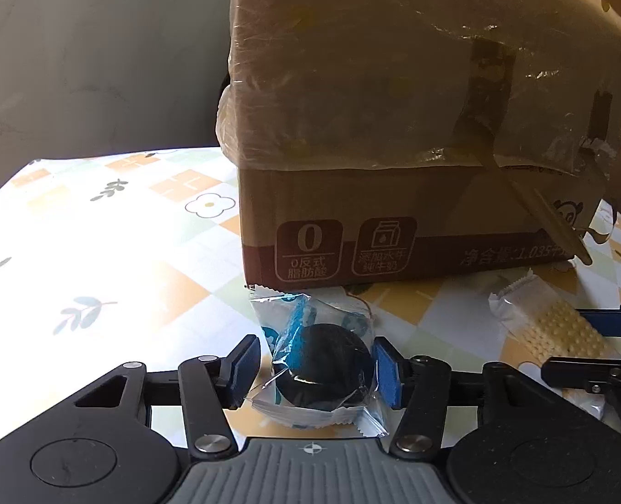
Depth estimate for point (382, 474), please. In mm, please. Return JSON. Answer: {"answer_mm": 50}
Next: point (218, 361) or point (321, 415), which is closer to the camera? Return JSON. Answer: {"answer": "point (218, 361)"}
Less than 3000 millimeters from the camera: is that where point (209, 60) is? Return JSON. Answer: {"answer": true}
